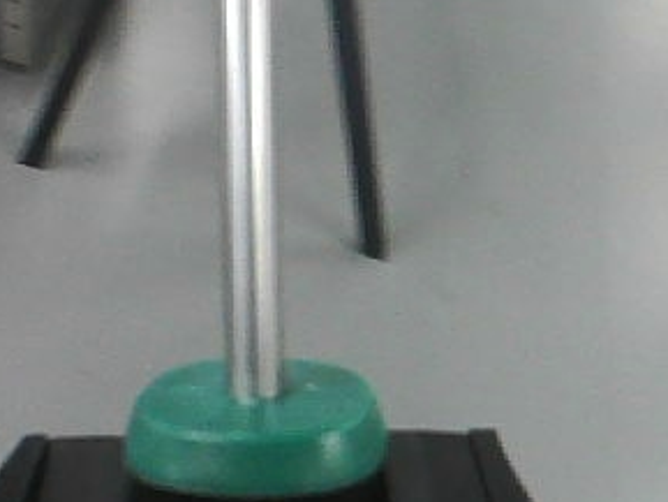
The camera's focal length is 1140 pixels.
Estimate how far from the lens the spot at (396,112) is. Measure in meters. A rough figure will do.

about 2.0 metres

Estimate how far from the lens the spot at (562,348) is. Measure in meters. A rough figure will do.

about 1.7 metres

Estimate how far from the lens the spot at (401,257) is. Measure in meters. A rough figure will do.

about 1.7 metres

